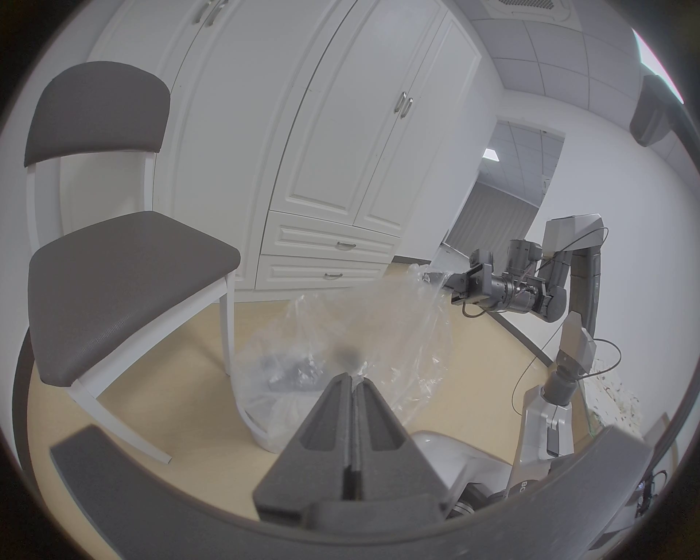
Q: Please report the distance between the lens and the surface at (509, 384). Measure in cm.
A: 92cm
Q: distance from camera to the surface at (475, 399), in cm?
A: 76cm
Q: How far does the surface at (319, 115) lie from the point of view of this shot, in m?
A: 0.51m
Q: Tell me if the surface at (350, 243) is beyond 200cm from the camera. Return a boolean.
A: false
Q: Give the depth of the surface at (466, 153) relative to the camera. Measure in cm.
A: 175cm
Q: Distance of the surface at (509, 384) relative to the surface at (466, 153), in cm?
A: 237cm
